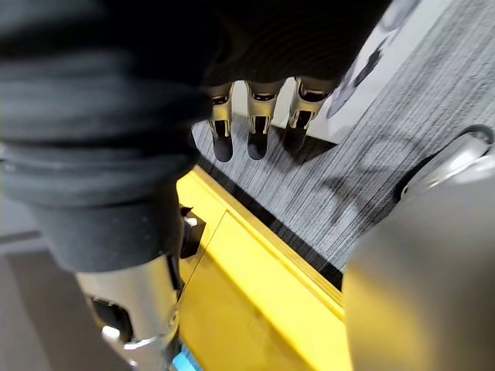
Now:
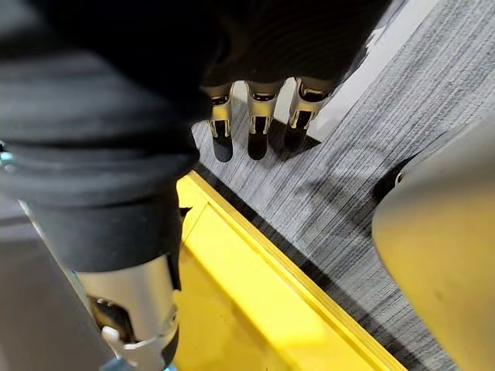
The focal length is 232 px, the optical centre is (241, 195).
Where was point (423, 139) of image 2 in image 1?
[445, 136]
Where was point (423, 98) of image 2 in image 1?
[444, 94]
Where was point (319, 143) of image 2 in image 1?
[336, 145]
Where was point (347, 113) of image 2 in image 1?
[364, 113]
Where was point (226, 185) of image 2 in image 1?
[244, 190]
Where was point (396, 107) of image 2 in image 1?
[415, 105]
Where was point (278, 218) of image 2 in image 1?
[296, 221]
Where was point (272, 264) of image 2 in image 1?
[292, 270]
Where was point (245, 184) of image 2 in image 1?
[263, 189]
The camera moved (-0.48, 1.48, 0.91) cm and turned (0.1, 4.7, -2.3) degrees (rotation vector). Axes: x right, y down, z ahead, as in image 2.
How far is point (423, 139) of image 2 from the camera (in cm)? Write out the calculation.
In image 1: (445, 136)
Lens distortion: small
Corrected for the turn = (445, 136) rotated by (-0.1, -4.7, 2.3) degrees = (415, 148)
Parallax in y = 148 - 139 = 9 px, too small to triangulate
Estimated depth ≈ 44.7 cm
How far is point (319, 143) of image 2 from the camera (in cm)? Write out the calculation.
In image 1: (336, 145)
Lens distortion: small
Corrected for the turn = (336, 145) rotated by (-0.1, -4.7, 2.3) degrees = (316, 150)
Parallax in y = 150 - 143 = 7 px, too small to triangulate
Estimated depth ≈ 54.5 cm
